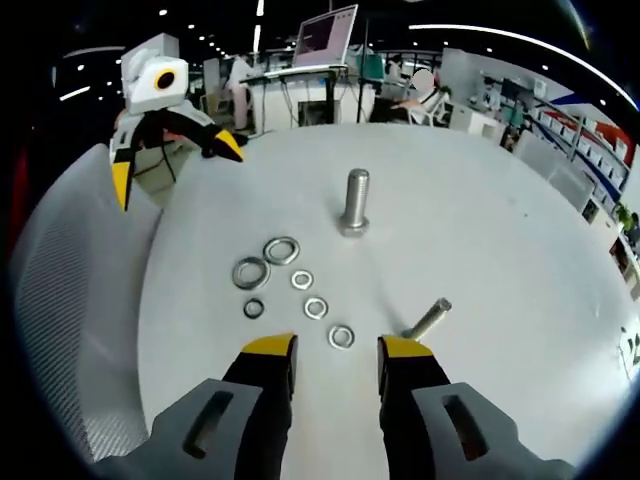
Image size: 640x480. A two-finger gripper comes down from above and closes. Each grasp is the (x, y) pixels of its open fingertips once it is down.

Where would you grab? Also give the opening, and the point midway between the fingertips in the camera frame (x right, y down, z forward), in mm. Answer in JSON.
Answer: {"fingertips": [[340, 194], [373, 208]], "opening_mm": 37, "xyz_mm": [26, -41, 195]}

